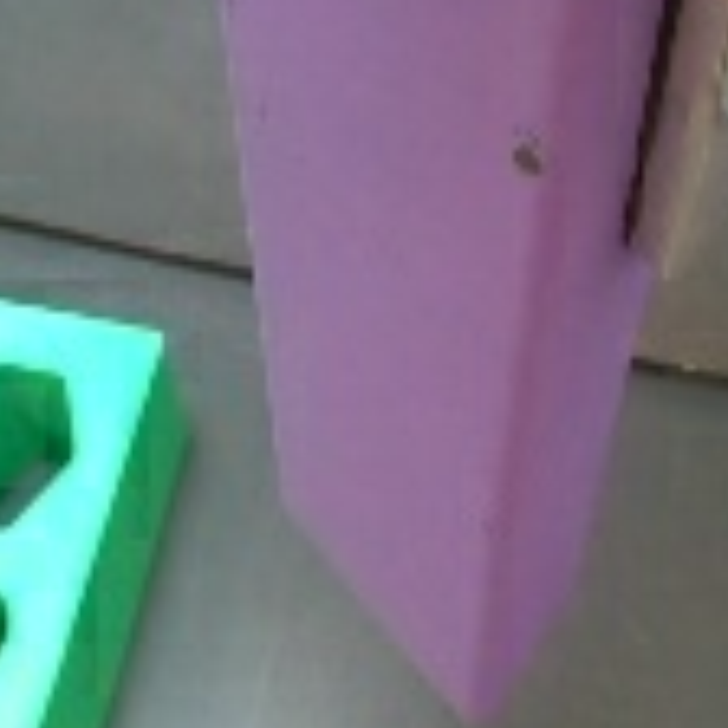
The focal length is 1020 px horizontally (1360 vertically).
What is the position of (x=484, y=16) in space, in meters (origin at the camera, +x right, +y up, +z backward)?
(0.013, 0.028, -0.107)

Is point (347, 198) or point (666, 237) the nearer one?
point (666, 237)

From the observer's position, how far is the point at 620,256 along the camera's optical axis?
14.3cm

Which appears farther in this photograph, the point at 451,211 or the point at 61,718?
the point at 61,718

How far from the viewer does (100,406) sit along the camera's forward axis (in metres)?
0.366

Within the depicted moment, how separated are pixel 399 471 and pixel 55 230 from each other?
1.058 ft

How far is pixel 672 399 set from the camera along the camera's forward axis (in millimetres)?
411

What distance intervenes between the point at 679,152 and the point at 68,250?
15.22 inches

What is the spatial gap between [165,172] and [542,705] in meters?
0.230

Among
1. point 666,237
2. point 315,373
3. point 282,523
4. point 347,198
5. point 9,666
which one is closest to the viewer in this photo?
point 666,237

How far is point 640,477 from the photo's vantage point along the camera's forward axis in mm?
397

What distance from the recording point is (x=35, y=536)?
0.345 m

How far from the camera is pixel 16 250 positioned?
0.467 metres

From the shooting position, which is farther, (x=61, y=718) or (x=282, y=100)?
(x=61, y=718)

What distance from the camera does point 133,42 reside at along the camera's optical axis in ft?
1.446

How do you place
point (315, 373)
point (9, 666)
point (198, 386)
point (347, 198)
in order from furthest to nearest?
point (198, 386)
point (9, 666)
point (315, 373)
point (347, 198)

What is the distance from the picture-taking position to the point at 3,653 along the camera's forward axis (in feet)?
1.075

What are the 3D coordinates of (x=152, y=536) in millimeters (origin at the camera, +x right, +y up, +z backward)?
(-78, -47, -391)

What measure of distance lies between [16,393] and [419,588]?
0.758 ft

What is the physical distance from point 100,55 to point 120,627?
188mm

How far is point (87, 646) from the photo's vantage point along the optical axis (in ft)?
1.131

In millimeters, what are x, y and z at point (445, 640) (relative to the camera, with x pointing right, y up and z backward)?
(17, -41, -206)

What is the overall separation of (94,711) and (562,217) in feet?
0.920
